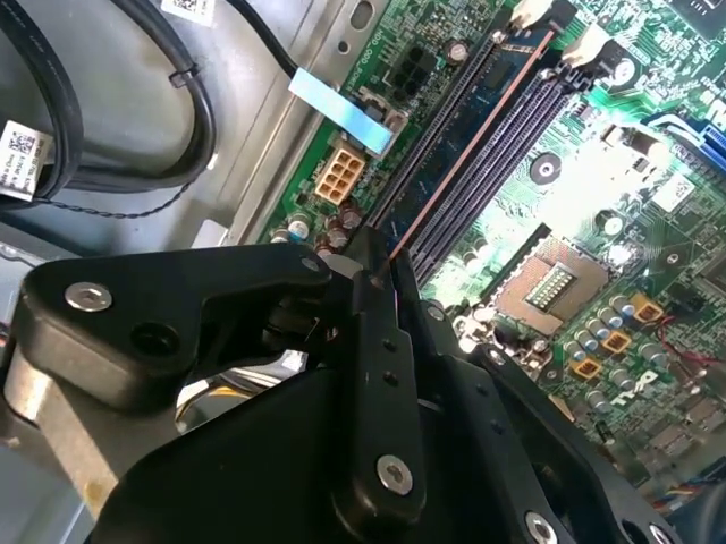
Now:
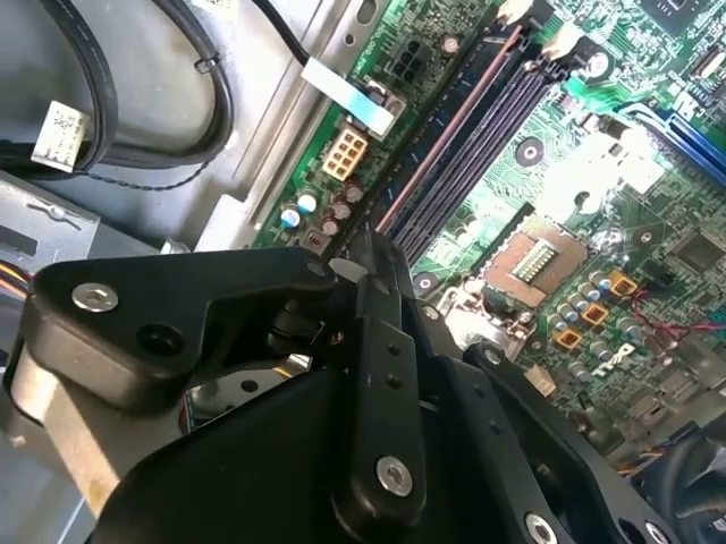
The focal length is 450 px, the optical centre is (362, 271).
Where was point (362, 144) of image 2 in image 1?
[359, 164]
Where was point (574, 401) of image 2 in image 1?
[592, 432]
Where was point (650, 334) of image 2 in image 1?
[675, 361]
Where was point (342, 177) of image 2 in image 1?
[336, 201]
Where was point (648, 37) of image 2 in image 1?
[679, 40]
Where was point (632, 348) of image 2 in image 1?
[655, 375]
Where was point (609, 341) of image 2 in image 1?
[630, 369]
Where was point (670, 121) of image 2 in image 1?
[705, 134]
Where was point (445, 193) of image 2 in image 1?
[452, 215]
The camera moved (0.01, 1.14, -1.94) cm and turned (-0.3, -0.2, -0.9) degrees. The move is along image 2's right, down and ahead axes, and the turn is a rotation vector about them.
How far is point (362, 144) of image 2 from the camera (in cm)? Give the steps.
In image 1: (359, 164)
Lens distortion: small
Corrected for the turn = (359, 164) rotated by (0.3, 0.2, 0.9) degrees = (362, 161)
Disparity in y = 161 - 144 = 17 px
Pixels from centre = 161 - 271 = -110 px
Depth = (focal length * move down - pixels from centre * move ahead) / disparity = (450 * 1.14 - (-110) * (-1.94)) / 17 = (513 - 213.4) / 17 = 299.6 / 17 = 17.6 cm
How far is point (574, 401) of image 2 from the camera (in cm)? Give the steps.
In image 1: (592, 432)
Lens distortion: small
Corrected for the turn = (592, 432) rotated by (0.3, 0.2, 0.9) degrees = (591, 433)
Disparity in y = 433 - 401 = 32 px
Pixels from centre = 433 - 271 = 162 px
Depth = (focal length * move down - pixels from centre * move ahead) / disparity = (450 * 1.14 - 162 * (-1.94)) / 32 = (513 - (-314.28)) / 32 = 827.28 / 32 = 25.9 cm
